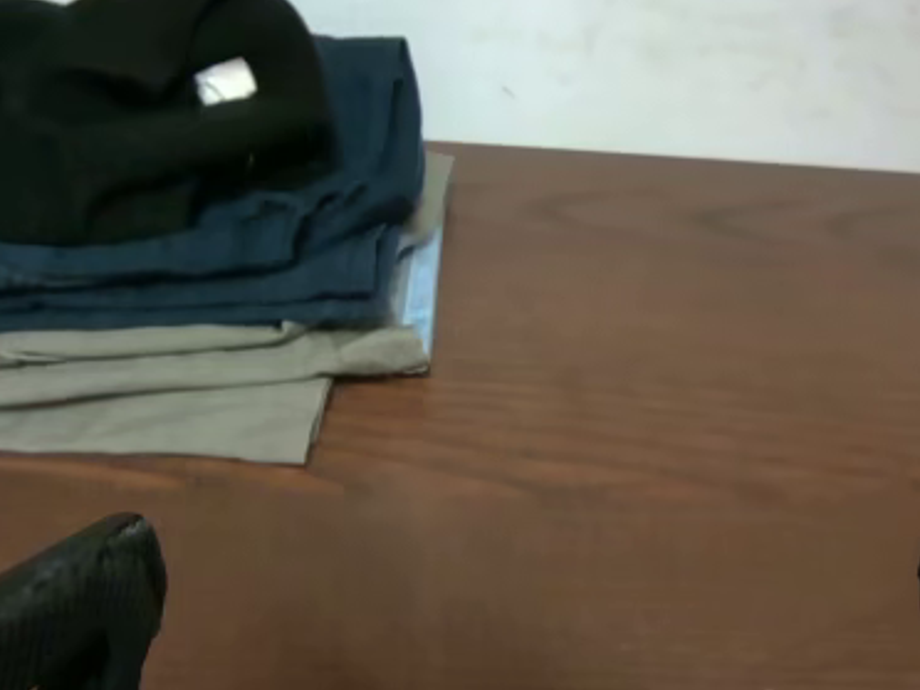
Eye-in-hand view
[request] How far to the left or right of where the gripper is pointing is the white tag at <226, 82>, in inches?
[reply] 6.6 to the left
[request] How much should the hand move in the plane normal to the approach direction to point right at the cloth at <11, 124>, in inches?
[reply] 9.7 to the left / 1.1 down
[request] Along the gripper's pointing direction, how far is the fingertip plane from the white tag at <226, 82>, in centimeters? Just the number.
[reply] 34.9
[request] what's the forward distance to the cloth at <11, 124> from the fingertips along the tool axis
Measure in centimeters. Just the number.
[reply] 28.4
